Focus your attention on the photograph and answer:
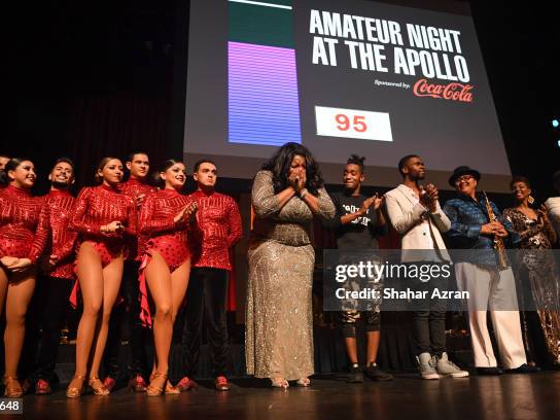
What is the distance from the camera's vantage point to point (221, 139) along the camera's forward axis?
440 cm

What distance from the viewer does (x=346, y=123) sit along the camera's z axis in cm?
481

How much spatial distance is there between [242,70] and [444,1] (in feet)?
9.31

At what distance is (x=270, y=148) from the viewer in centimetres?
451

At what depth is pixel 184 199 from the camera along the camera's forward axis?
3039 millimetres

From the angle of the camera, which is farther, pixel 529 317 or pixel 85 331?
pixel 529 317

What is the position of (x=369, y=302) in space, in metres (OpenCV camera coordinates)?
(0.58, 0.60, 3.13)

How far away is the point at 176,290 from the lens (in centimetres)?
282

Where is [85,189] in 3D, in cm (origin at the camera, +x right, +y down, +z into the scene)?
(-120, -12, 293)

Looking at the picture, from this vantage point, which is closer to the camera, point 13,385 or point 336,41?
point 13,385

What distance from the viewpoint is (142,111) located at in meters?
6.67

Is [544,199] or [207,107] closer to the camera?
[207,107]

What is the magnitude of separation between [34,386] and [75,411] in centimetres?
114

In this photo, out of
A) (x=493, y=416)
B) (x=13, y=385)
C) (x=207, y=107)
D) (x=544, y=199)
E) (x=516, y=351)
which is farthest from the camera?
(x=544, y=199)

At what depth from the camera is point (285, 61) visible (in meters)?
4.92

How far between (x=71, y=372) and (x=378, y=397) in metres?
2.61

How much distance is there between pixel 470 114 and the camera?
5251 mm

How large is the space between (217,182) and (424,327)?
90.1 inches

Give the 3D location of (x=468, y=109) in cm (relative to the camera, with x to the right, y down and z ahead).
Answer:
(205, -109, 527)

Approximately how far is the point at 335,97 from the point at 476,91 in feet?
5.68

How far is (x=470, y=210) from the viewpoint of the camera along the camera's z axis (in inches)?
141

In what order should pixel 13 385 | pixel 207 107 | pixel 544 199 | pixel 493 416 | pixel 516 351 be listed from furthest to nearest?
pixel 544 199, pixel 207 107, pixel 516 351, pixel 13 385, pixel 493 416

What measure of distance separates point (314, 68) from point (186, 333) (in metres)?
3.08
